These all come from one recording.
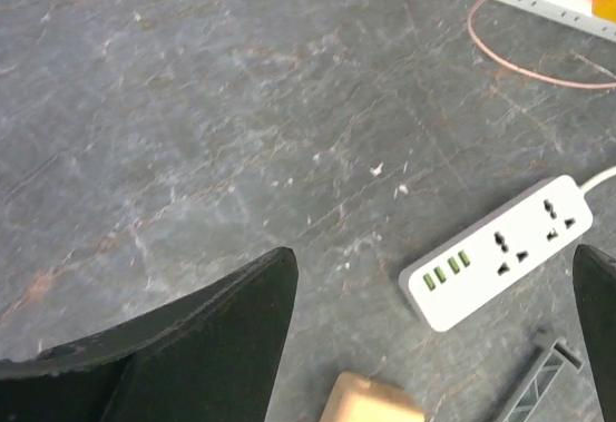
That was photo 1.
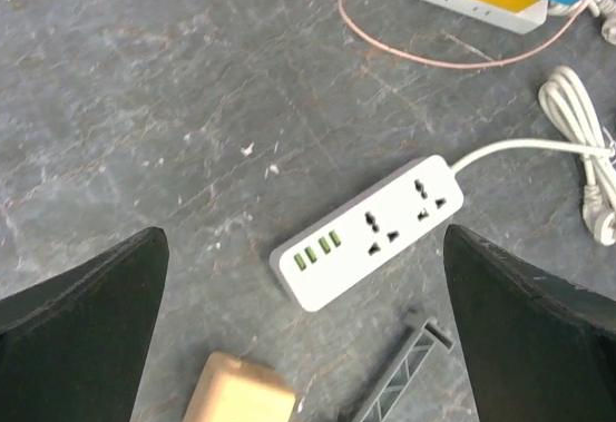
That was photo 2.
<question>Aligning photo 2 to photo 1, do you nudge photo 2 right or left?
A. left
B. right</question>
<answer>B. right</answer>
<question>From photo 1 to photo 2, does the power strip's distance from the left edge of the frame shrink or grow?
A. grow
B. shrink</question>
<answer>B. shrink</answer>
